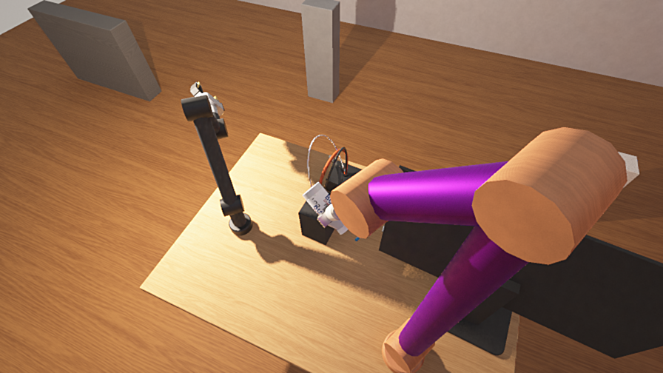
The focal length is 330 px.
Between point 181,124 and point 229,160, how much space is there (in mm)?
580

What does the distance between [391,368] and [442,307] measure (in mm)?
473

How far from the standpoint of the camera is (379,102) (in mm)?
2770

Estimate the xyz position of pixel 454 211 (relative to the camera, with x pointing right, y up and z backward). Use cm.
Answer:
(13.0, -2.6, -35.0)

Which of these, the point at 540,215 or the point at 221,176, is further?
the point at 221,176

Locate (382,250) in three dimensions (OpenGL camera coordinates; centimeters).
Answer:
(14.8, -18.4, -96.0)

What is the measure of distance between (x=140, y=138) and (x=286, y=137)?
3.663 feet

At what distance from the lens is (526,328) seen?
171.2cm

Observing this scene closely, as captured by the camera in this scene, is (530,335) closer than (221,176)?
No

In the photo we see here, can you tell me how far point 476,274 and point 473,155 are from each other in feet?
7.289

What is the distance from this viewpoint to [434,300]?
0.526 m

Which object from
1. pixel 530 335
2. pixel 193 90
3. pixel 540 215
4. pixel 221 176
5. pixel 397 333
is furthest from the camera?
pixel 530 335

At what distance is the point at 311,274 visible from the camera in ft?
3.502

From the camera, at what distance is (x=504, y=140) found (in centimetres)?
249.7

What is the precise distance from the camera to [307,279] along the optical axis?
41.68 inches

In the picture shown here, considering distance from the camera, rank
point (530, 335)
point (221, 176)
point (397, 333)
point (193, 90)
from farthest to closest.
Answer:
point (530, 335) → point (193, 90) → point (221, 176) → point (397, 333)

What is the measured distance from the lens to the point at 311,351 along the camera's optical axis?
93.5 centimetres

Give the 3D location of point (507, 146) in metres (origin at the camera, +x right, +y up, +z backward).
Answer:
(1.300, 0.298, -2.465)

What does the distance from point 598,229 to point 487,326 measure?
161.9 centimetres

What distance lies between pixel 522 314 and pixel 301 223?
66.2cm

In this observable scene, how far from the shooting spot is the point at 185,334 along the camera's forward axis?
170.7 cm

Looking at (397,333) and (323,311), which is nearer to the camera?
(397,333)

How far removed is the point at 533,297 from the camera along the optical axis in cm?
77.6
